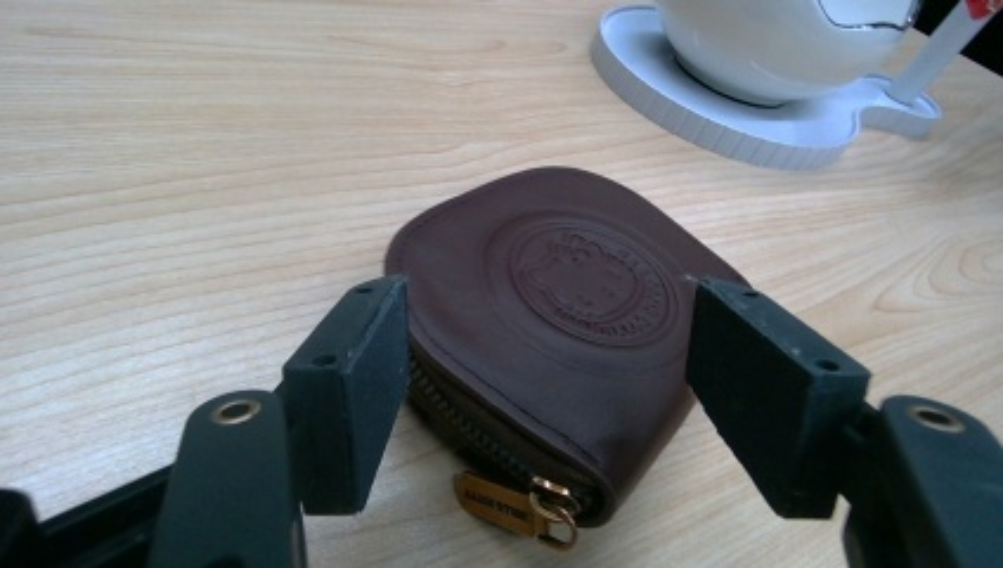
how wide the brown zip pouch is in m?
0.084 meters

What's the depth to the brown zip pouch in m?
0.142 meters

